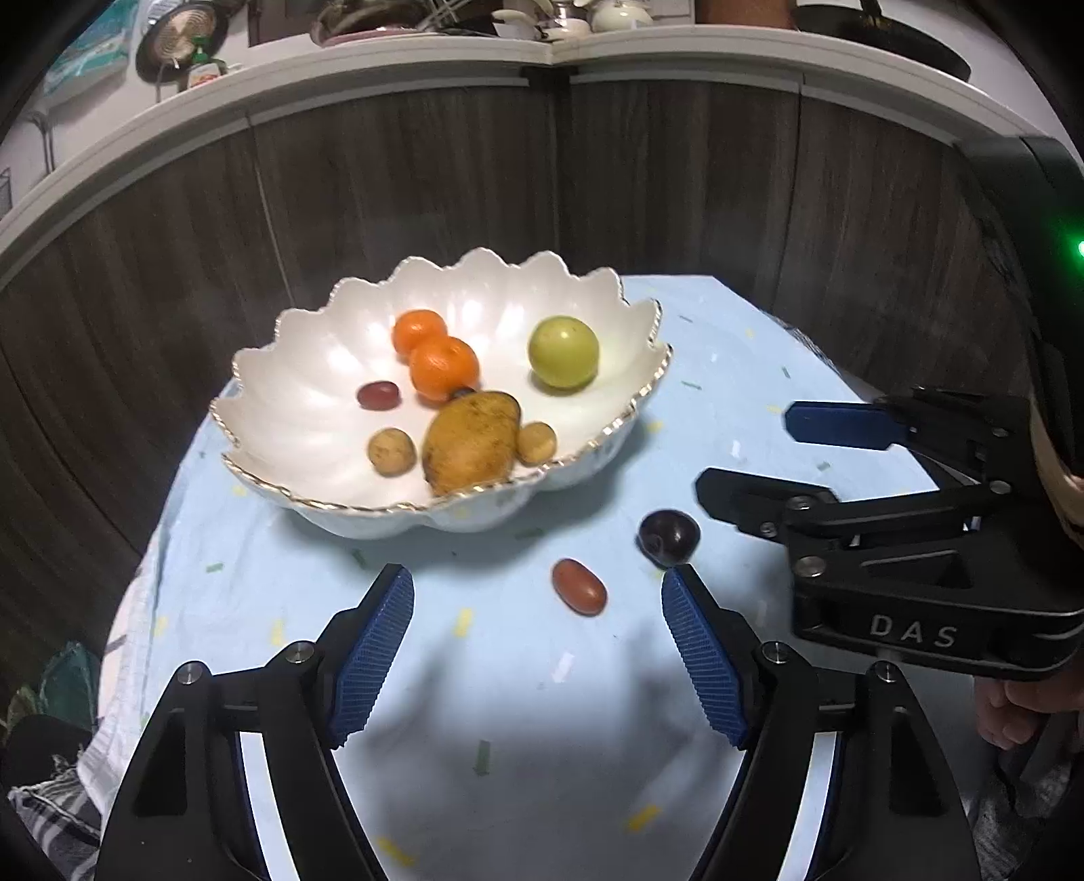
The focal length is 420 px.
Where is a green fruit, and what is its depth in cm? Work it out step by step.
Position in the image: (562, 350)
Edges: (564, 316), (564, 388)
Apparent size = 388 - 316 = 72 px
Actual size: about 4.7 cm
Distance from the camera = focal length * actual size / apparent size = 420 * 4.7 / 72 = 27.4 cm
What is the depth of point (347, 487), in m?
0.22
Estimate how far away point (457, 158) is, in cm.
45.0
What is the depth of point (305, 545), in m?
0.20
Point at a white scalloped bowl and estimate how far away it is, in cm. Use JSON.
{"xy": [295, 423], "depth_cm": 25.0}
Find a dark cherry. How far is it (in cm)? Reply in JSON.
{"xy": [668, 537], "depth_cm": 18.1}
